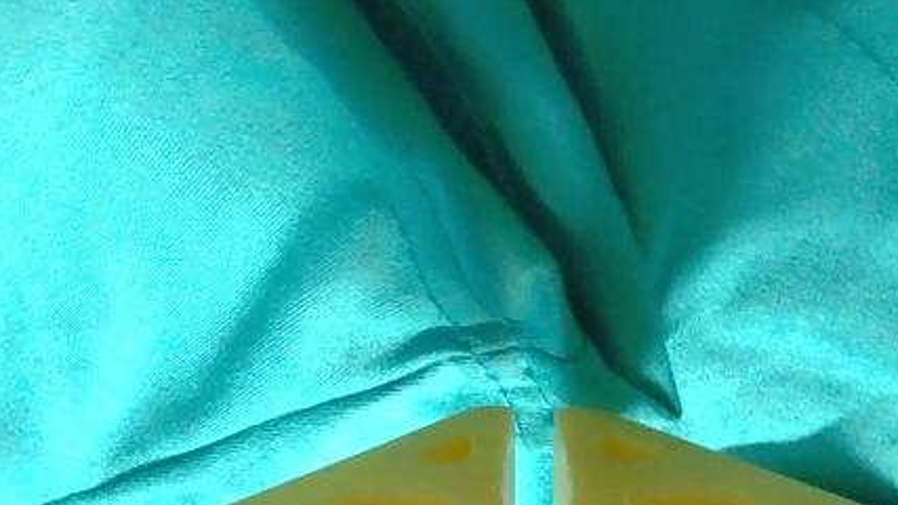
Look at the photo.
How far into the scene is the teal cloth near (541,344), counting from the camera?
1. 60 millimetres 2. 191 millimetres 3. 34 millimetres 4. 107 millimetres
4
alignment move for the teal cloth near (541,344)? I need it in millimetres.
right 1 millimetre / up 1 millimetre
